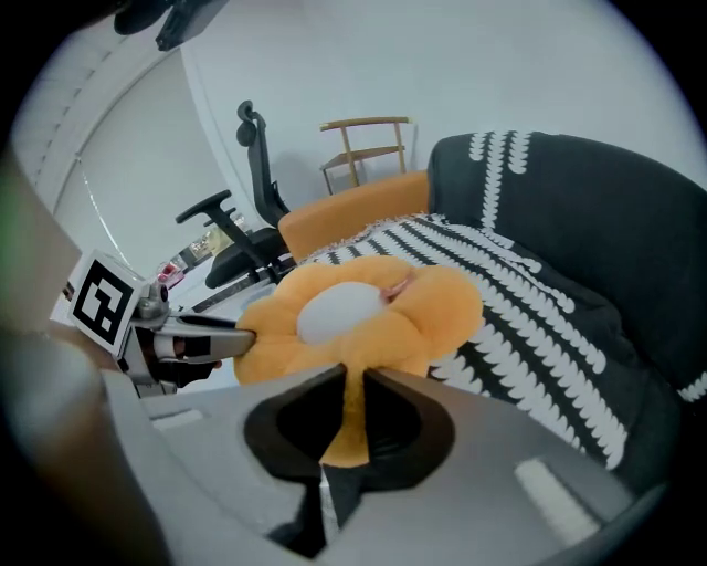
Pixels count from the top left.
### Which is nearer to the camera, would you say: the spot at pixel (350, 223) or the spot at pixel (488, 274)?
spot at pixel (488, 274)

### Which is nearer to the camera, would you say: the spot at pixel (337, 197) or the spot at pixel (248, 222)?
spot at pixel (337, 197)

### Which is nearer to the camera, would you say: the spot at pixel (253, 222) or the spot at pixel (404, 130)?
spot at pixel (404, 130)

### In this picture, how far from the camera is the spot at pixel (280, 178), in meters? Digits only.
1.022

